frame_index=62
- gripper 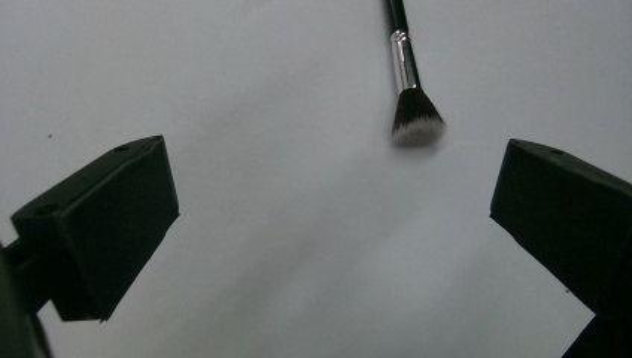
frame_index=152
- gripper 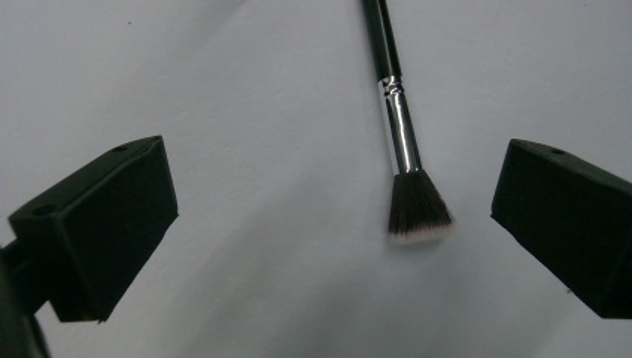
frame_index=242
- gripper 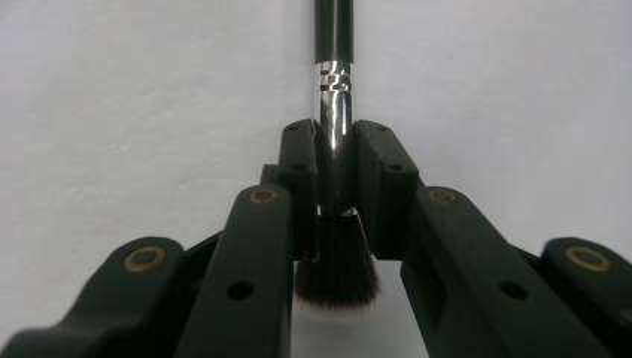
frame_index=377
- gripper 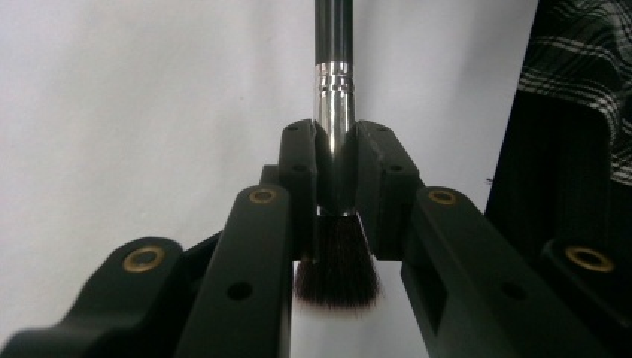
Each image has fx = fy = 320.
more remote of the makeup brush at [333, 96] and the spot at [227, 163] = spot at [227, 163]
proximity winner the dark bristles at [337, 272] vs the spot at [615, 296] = spot at [615, 296]
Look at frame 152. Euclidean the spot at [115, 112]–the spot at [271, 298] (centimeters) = 12
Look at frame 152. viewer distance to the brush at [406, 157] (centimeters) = 15
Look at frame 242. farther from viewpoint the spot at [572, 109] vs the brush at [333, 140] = spot at [572, 109]
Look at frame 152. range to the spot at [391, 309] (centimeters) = 15
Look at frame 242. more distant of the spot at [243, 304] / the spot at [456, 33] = spot at [456, 33]
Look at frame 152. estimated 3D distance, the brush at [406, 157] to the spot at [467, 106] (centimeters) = 4
